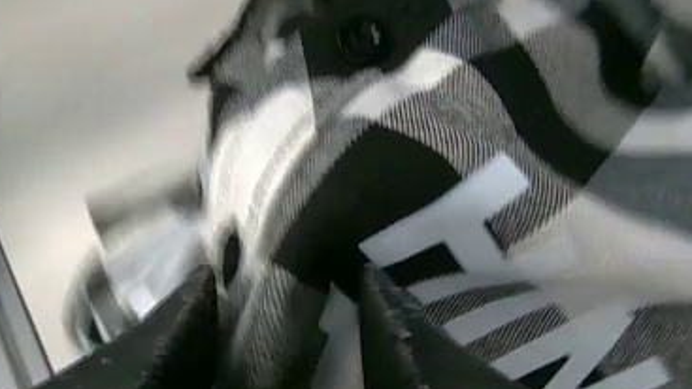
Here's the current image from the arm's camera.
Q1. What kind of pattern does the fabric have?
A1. Black, white and grey checks

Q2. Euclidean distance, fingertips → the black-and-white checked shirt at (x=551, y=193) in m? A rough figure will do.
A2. ~0.06m

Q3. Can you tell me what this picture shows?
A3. A blurry close-up of a rumpled checked garment with large pale lettering, with dark gripper fingers at the bottom edge and a pale surface on the left.

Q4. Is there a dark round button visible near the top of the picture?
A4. Yes, there is a dark round button near the top.

